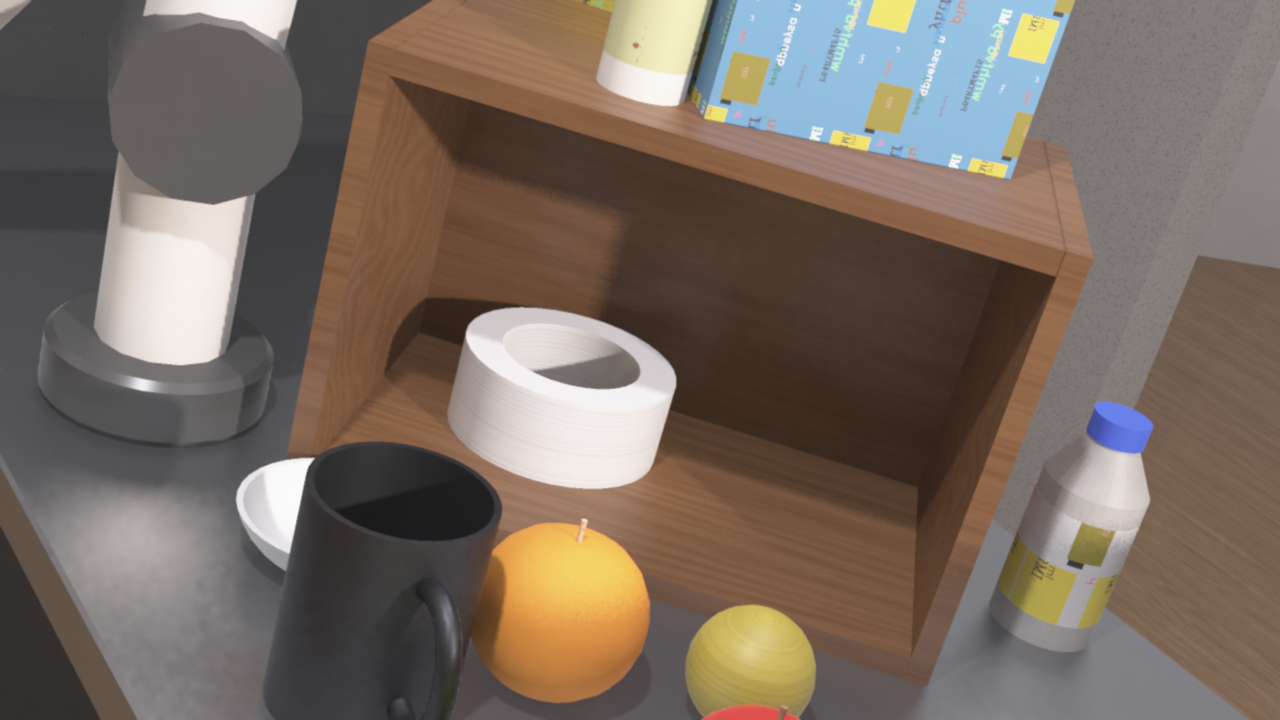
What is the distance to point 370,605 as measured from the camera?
650mm

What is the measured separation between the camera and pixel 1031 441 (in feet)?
9.551

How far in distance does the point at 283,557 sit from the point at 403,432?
0.535 ft

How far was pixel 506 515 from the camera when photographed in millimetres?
856

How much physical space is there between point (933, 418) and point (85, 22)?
677 millimetres

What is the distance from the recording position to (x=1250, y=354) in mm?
4543

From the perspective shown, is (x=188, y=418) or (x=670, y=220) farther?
(x=670, y=220)

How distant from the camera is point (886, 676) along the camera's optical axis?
83.4 cm

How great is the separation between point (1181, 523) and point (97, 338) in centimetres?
293.2

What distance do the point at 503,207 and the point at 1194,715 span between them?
45.9 cm

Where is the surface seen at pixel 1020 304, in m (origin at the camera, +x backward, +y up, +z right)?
(-0.831, 0.027, 0.182)

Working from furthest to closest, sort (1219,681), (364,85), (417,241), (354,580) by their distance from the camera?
(1219,681) → (417,241) → (364,85) → (354,580)

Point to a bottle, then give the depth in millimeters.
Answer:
(1076, 533), 873 millimeters

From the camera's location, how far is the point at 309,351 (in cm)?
82.4

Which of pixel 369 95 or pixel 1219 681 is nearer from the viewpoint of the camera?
pixel 369 95

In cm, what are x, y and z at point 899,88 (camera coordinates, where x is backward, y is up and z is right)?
(-80.0, 12.5, 12.0)

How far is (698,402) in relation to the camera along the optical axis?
1.010 meters

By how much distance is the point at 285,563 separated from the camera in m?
0.757
